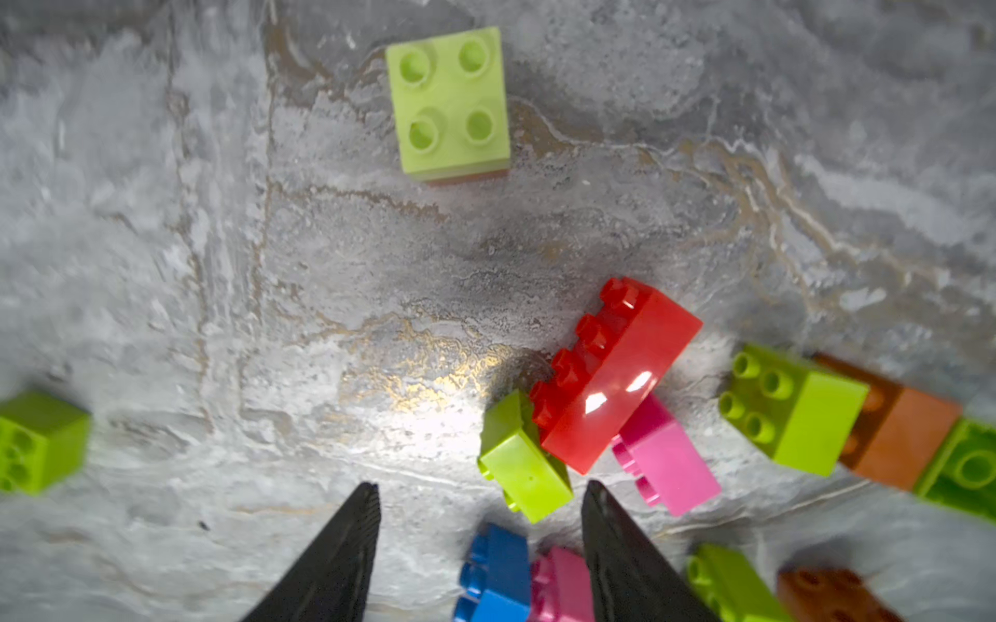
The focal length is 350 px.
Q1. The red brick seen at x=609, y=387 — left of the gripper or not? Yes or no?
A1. no

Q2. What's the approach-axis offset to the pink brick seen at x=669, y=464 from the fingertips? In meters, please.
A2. Around 0.023 meters to go.

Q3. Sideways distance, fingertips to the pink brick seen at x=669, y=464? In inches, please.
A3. 2.5 inches to the right, more or less.

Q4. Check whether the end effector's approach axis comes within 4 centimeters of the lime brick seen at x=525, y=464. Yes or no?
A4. yes

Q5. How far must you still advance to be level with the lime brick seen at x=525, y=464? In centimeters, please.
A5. Still 2.4 centimeters.

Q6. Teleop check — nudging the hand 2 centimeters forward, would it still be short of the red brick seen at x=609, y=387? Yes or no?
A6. yes

